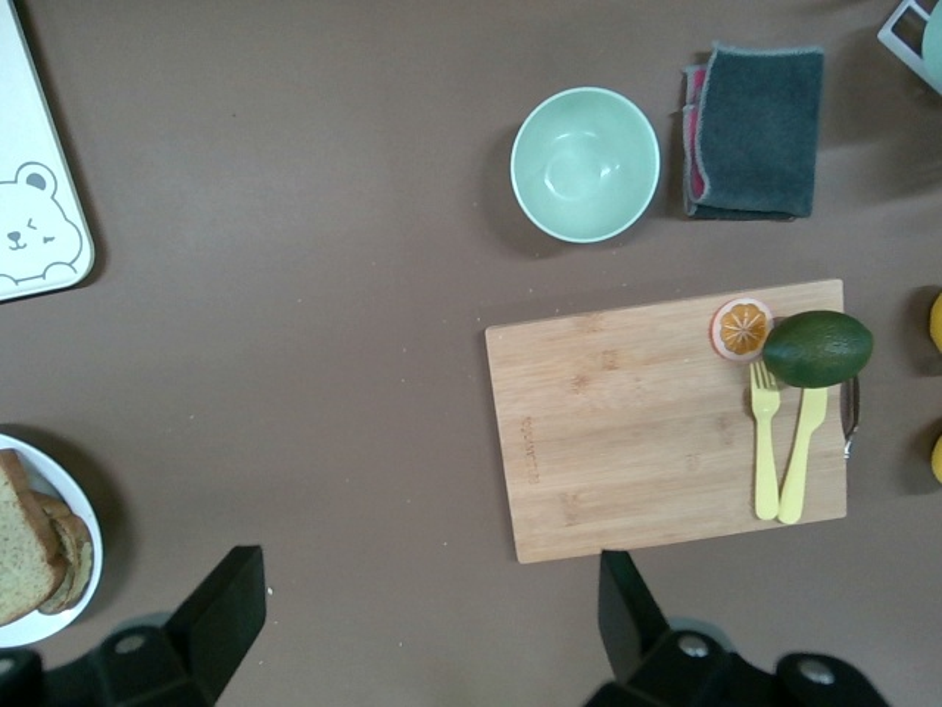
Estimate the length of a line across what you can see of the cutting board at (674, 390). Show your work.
Actual size ≈ 23.7 cm
Opposite edges: (662, 303), (696, 538)
Apparent size = √((696 - 662)² + (538 - 303)²) = 237 px
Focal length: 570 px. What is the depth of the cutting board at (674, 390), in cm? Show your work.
Depth = focal length × actual size / apparent size = 570 × 23.7 / 237 = 57.0 cm
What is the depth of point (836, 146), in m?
0.506
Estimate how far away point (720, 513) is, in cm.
55.7
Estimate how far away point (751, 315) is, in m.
0.515
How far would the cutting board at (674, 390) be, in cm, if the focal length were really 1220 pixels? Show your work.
Depth = focal length × actual size / apparent size = 1220 × 23.7 / 237 = 122.0 cm
